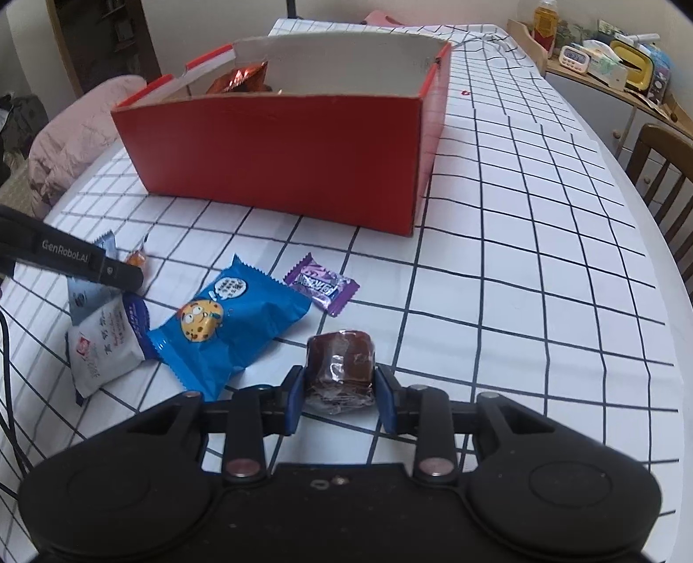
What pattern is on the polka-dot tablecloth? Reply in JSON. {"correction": "The tablecloth isn't polka-dot.", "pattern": "grid of dark lines on white"}
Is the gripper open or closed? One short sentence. The gripper is partly open, with its jaws on either side of a brown wrapped item.
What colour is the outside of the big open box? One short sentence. The outside of the box is red.
The spot at (461,306) and the blue biscuit packet at (229,327): which of them is farther from the lens? The spot at (461,306).
